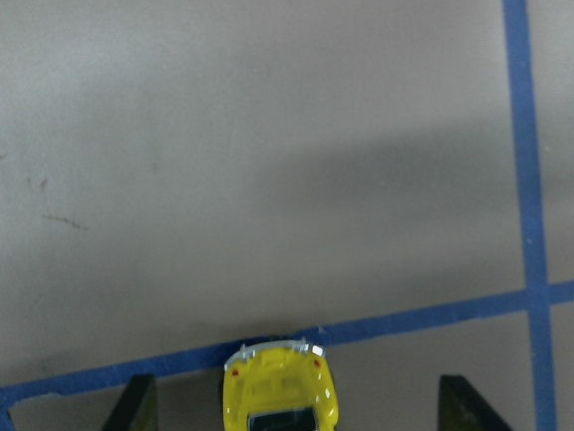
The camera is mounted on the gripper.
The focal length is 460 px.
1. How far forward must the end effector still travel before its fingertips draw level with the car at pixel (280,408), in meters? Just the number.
0.010
